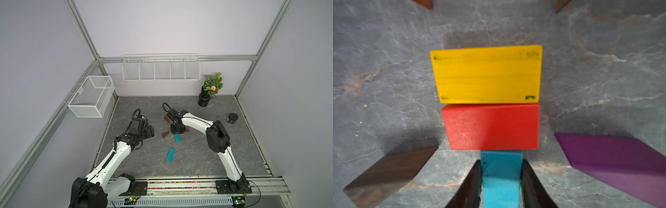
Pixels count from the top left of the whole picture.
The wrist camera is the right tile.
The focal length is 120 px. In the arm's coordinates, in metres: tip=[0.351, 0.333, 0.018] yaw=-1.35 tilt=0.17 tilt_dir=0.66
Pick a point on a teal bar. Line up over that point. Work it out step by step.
Teal bar: at (501, 172)
Where the gripper would land: (500, 168)
Offset right in the picture ≈ 0.002 m
Offset up in the picture ≈ 0.004 m
Picture right, in the arm's axes = (cos(yaw), sin(yaw)) = (cos(-1.35), sin(-1.35)) = (0.219, -0.976)
Picture up, in the arm's axes = (-sin(yaw), cos(yaw)) = (0.976, 0.219)
Move = offset right × picture right + offset up × picture up = 0.002 × (0.219, -0.976) + 0.004 × (0.976, 0.219) = (0.004, -0.001) m
Target = tip + move = (0.351, 0.333) + (0.004, -0.001) = (0.355, 0.332) m
Length of the move = √(0.004² + (-0.001)²) = 0.004 m
Lined up before the move (within 0.02 m)? 0.004 < 0.02, so yes
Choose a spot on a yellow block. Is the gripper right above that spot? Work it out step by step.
Yellow block: at (487, 75)
Where the gripper would land: (500, 168)
Offset right in the picture ≈ -0.007 m
Offset up in the picture ≈ 0.070 m
Picture right, in the arm's axes = (cos(yaw), sin(yaw)) = (cos(-1.35), sin(-1.35)) = (0.219, -0.976)
Picture up, in the arm's axes = (-sin(yaw), cos(yaw)) = (0.976, 0.219)
Move = offset right × picture right + offset up × picture up = -0.007 × (0.219, -0.976) + 0.070 × (0.976, 0.219) = (0.067, 0.022) m
Target = tip + move = (0.351, 0.333) + (0.067, 0.022) = (0.418, 0.355) m
Length of the move = √(0.067² + 0.022²) = 0.071 m
Lined up (within 0.02 m)? 0.071 ≥ 0.02, so no
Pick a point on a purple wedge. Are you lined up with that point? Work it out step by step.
Purple wedge: at (614, 165)
Where the gripper would land: (500, 168)
Offset right in the picture ≈ 0.064 m
Offset up in the picture ≈ 0.027 m
Picture right, in the arm's axes = (cos(yaw), sin(yaw)) = (cos(-1.35), sin(-1.35)) = (0.219, -0.976)
Picture up, in the arm's axes = (-sin(yaw), cos(yaw)) = (0.976, 0.219)
Move = offset right × picture right + offset up × picture up = 0.064 × (0.219, -0.976) + 0.027 × (0.976, 0.219) = (0.040, -0.057) m
Target = tip + move = (0.351, 0.333) + (0.040, -0.057) = (0.391, 0.276) m
Length of the move = √(0.040² + (-0.057)²) = 0.070 m
Lined up (within 0.02 m)? 0.070 ≥ 0.02, so no
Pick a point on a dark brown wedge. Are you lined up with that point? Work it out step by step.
Dark brown wedge: at (387, 172)
Where the gripper would land: (500, 168)
Offset right in the picture ≈ -0.082 m
Offset up in the picture ≈ 0.003 m
Picture right, in the arm's axes = (cos(yaw), sin(yaw)) = (cos(-1.35), sin(-1.35)) = (0.219, -0.976)
Picture up, in the arm's axes = (-sin(yaw), cos(yaw)) = (0.976, 0.219)
Move = offset right × picture right + offset up × picture up = -0.082 × (0.219, -0.976) + 0.003 × (0.976, 0.219) = (-0.015, 0.081) m
Target = tip + move = (0.351, 0.333) + (-0.015, 0.081) = (0.336, 0.414) m
Length of the move = √((-0.015)² + 0.081²) = 0.082 m
Lined up (within 0.02 m)? 0.082 ≥ 0.02, so no
